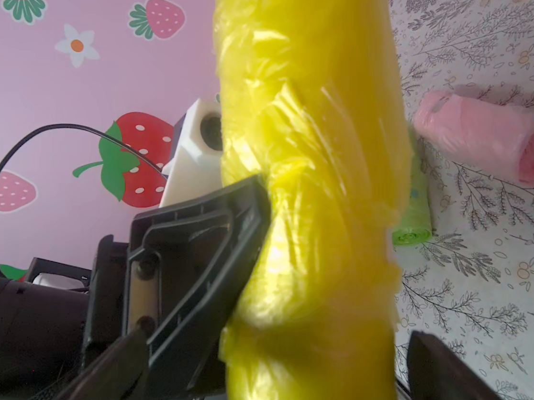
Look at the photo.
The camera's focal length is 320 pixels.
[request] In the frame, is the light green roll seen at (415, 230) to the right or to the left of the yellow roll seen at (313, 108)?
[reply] right
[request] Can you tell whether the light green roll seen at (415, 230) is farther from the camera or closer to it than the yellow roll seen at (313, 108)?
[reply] farther
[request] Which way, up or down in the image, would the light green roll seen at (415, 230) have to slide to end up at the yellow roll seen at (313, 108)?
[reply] up
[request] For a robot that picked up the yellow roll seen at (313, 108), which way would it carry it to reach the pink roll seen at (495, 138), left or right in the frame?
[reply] right
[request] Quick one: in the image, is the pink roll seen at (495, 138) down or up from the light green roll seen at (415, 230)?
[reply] up
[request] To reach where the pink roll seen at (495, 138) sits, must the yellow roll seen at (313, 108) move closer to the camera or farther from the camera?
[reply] farther
